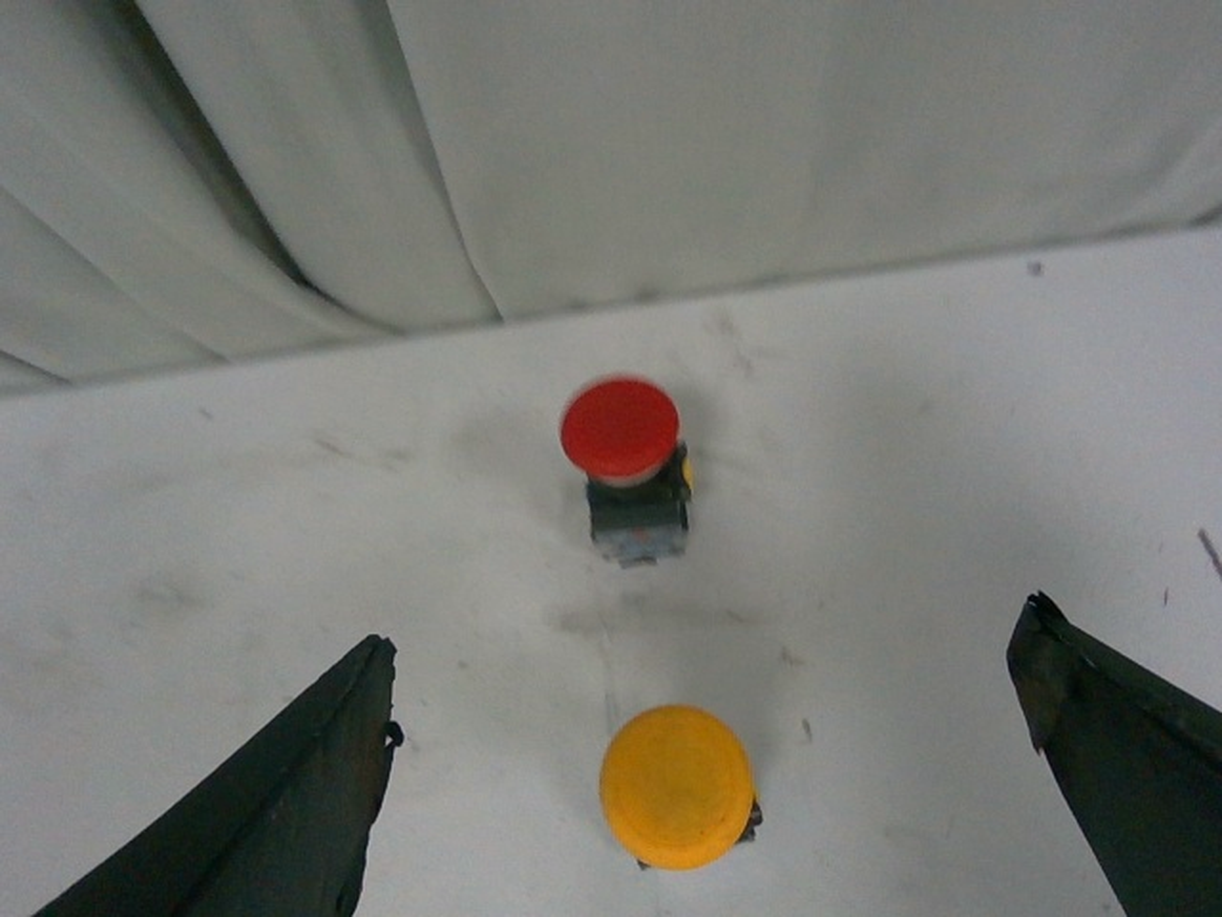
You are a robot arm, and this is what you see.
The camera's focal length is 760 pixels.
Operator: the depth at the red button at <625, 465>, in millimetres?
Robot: Approximately 235 mm
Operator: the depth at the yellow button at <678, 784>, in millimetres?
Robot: Approximately 184 mm
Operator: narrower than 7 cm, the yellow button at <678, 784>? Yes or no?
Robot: Yes
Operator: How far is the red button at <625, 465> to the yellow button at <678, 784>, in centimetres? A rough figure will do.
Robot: Approximately 9 cm
